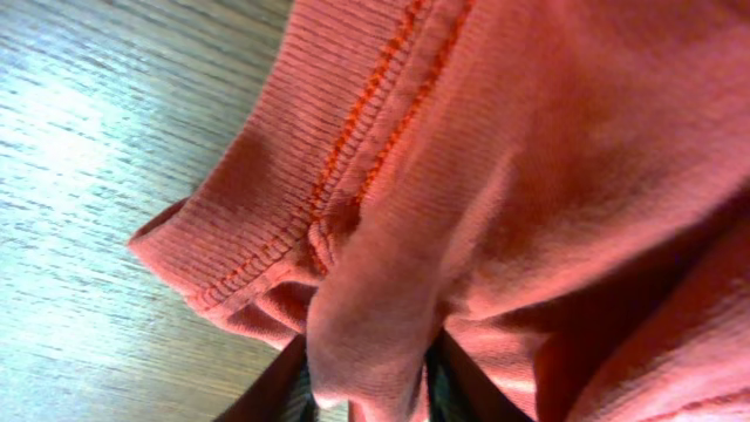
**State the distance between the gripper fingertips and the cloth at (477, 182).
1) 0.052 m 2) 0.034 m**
1) 0.052 m

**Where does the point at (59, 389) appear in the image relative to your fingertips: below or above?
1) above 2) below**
2) below

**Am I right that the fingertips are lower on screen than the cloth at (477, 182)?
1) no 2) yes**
2) yes

